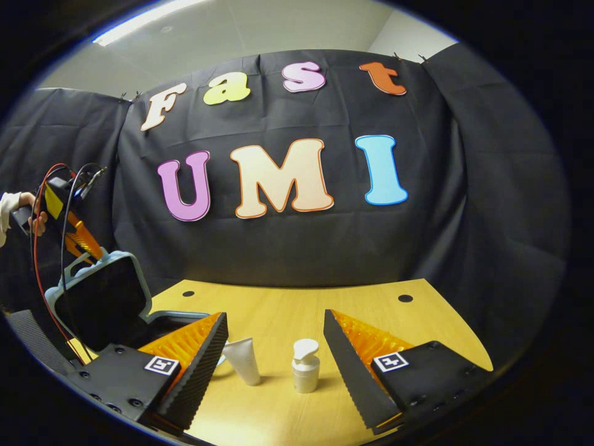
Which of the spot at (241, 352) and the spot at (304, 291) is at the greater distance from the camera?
spot at (304, 291)
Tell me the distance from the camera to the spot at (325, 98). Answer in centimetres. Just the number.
66.3
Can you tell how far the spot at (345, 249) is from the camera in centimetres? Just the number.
70.3
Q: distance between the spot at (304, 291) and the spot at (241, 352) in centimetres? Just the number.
48.1
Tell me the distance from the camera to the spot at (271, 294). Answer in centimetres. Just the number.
70.4
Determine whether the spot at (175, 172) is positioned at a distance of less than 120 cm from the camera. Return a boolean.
true
